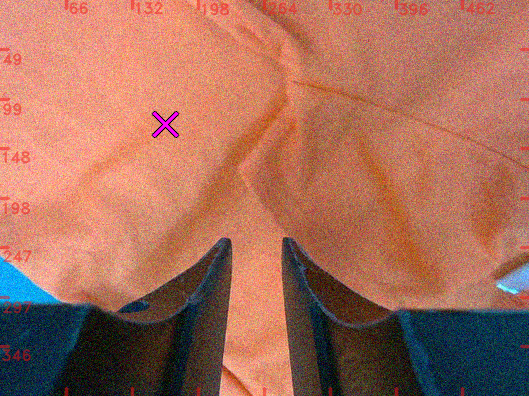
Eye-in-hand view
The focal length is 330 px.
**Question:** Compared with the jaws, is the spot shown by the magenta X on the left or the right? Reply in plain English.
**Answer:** My answer: left.

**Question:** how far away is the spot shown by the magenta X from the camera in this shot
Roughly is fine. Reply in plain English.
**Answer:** Approximately 0.18 m.

